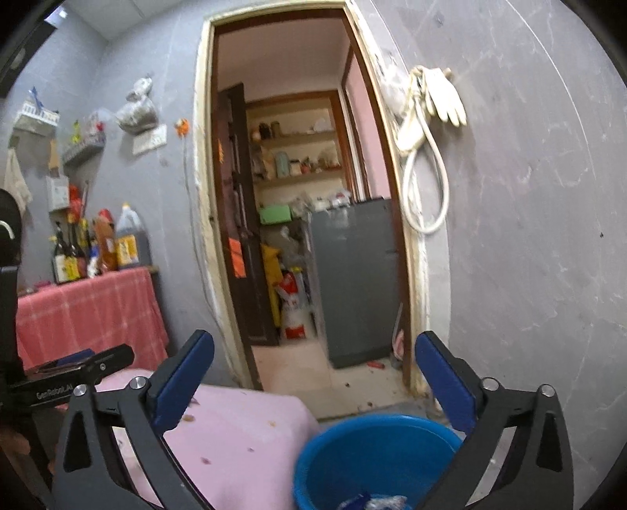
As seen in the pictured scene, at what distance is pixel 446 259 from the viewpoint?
780mm

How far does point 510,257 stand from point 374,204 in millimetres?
771

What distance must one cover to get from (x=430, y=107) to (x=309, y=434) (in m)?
0.838

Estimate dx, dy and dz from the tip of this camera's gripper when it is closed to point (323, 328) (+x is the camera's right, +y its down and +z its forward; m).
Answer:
(0.069, 0.322, 1.141)

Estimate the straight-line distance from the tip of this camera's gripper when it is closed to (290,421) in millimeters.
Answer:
316

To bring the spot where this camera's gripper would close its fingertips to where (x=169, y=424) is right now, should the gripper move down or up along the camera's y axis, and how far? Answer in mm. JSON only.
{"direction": "down", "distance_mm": 23}

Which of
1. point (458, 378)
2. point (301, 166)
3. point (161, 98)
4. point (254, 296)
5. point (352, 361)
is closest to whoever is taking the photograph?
point (458, 378)

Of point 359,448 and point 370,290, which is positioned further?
point 370,290

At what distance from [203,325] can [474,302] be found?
0.940 metres

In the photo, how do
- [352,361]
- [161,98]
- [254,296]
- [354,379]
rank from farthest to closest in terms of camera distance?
[254,296]
[352,361]
[354,379]
[161,98]

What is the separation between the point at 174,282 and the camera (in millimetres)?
783

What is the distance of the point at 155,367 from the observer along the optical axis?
2.039 ft

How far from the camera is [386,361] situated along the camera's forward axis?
3.986 feet

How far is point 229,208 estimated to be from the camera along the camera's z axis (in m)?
1.554

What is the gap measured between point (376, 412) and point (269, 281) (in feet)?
3.799

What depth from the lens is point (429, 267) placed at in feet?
2.602

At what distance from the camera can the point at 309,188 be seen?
2.080 meters

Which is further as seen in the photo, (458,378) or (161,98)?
(161,98)

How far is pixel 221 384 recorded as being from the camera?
0.833 meters

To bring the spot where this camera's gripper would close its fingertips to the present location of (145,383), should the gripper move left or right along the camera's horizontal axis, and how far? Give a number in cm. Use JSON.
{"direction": "left", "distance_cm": 6.1}

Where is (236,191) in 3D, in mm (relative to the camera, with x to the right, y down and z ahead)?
(-513, -484, 1569)

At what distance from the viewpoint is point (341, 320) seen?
1201 mm

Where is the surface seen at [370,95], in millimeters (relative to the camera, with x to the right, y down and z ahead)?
(254, -706, 831)

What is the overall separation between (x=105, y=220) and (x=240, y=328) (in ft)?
2.301

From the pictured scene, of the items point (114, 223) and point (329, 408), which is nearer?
point (114, 223)

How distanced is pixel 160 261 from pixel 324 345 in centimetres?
99.1

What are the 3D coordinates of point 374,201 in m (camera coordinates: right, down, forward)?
(0.315, -0.302, 1.152)
